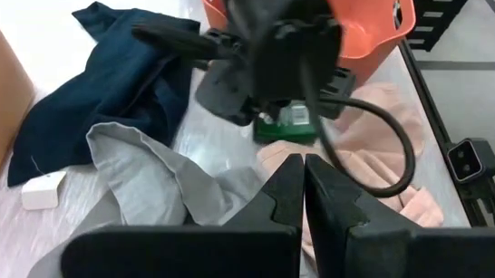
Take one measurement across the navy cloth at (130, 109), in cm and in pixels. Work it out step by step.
Actual span ≈ 17.0 cm
Endpoints: (52, 93), (181, 120)
Span in pixels = √((181 − 52)² + (120 − 93)²) = 132 px
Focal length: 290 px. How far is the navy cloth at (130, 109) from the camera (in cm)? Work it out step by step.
Distance from the camera = focal length × actual span ÷ span in pixels = 290 × 17.0 ÷ 132 = 37.3 cm
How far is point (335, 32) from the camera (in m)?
0.170
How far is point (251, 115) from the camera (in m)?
0.253
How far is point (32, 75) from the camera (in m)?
0.412
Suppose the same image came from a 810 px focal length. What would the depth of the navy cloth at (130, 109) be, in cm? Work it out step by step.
Distance from the camera = focal length × actual span ÷ span in pixels = 810 × 17.0 ÷ 132 = 104.3 cm
